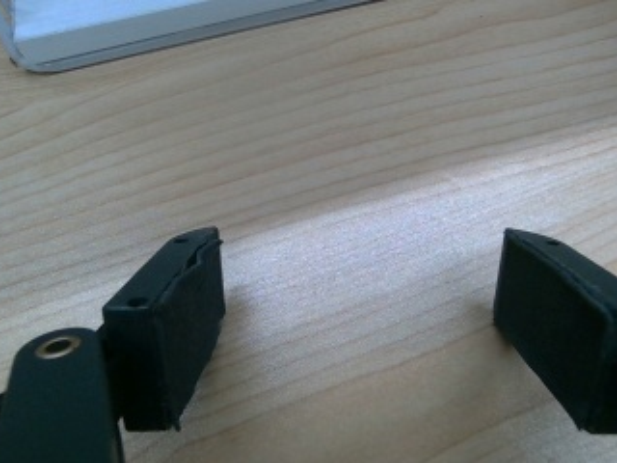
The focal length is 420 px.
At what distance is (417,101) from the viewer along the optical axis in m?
0.141

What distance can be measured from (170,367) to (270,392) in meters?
0.038

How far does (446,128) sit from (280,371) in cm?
9.1

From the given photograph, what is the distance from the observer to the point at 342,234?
116 mm

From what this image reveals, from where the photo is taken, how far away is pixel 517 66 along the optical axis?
0.488 ft

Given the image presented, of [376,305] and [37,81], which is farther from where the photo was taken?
[37,81]

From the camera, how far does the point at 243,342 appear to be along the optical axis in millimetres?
102

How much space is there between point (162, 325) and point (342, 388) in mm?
50

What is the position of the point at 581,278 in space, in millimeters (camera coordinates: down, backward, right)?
(8, -66, 44)

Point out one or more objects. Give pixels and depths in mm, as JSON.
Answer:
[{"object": "desk", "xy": [344, 145], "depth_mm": 132}]

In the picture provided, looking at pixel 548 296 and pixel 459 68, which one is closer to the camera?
pixel 548 296

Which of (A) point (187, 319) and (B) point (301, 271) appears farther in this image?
(B) point (301, 271)

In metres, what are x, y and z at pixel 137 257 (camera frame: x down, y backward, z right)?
(0.007, -0.114, -0.046)

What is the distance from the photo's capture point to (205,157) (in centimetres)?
13.0

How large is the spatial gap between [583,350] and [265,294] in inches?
2.74

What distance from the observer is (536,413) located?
9.2 cm

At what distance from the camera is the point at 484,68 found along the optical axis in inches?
5.84

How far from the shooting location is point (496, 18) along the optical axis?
0.534 feet
